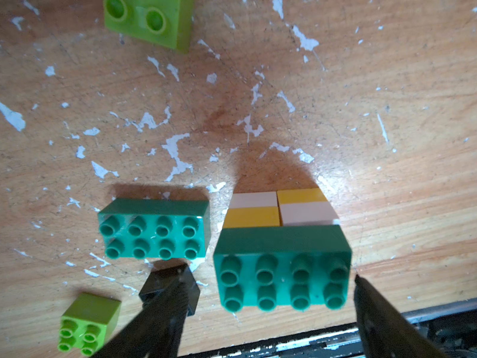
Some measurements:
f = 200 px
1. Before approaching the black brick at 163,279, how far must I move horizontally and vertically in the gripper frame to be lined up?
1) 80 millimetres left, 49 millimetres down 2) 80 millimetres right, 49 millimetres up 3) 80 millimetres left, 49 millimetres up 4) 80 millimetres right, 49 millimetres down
1) 80 millimetres left, 49 millimetres down
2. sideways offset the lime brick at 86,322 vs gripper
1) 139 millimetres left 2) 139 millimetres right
1) 139 millimetres left
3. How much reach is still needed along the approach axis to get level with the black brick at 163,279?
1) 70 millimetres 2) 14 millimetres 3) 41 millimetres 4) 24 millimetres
3) 41 millimetres
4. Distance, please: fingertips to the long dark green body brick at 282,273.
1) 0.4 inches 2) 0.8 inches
1) 0.4 inches
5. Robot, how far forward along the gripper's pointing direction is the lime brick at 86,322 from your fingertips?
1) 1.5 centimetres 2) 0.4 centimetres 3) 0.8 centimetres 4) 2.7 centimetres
4) 2.7 centimetres
